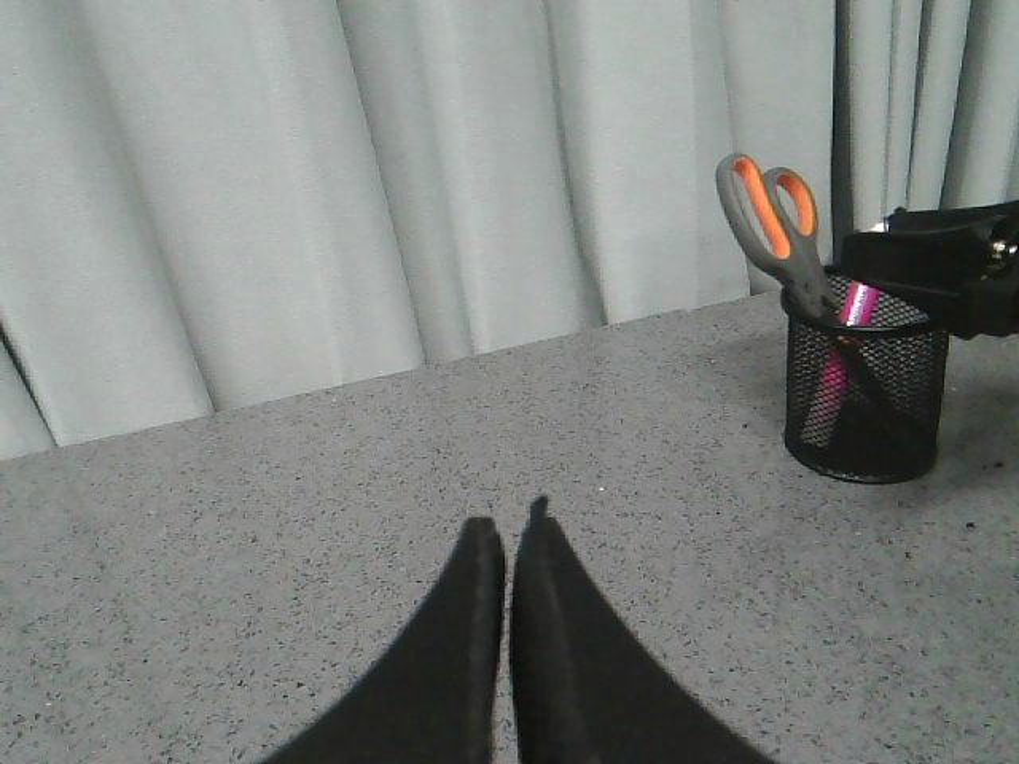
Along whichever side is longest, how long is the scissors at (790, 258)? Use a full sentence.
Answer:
Along its longest axis, the scissors at (790, 258) measures 84 mm.
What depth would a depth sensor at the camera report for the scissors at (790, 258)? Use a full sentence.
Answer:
The distance between the lens and the scissors at (790, 258) is 417 mm.
